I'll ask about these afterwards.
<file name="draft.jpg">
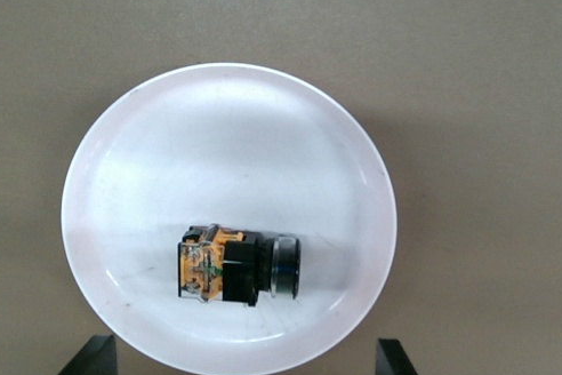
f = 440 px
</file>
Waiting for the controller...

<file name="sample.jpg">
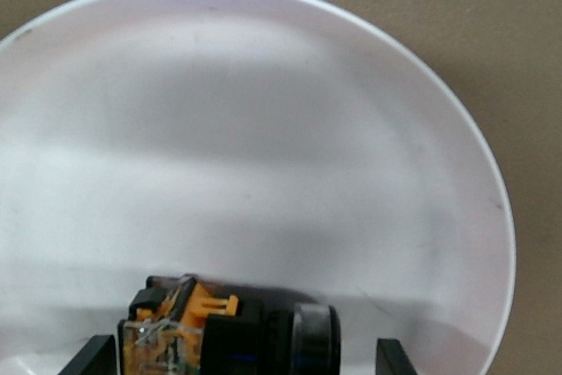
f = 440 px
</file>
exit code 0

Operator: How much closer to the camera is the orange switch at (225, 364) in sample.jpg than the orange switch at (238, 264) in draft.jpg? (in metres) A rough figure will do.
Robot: 0.11
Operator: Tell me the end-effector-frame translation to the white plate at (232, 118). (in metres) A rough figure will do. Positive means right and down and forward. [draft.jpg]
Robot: (-0.01, -0.09, 0.09)
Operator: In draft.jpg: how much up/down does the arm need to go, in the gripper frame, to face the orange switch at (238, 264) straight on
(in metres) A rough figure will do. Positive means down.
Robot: -0.01
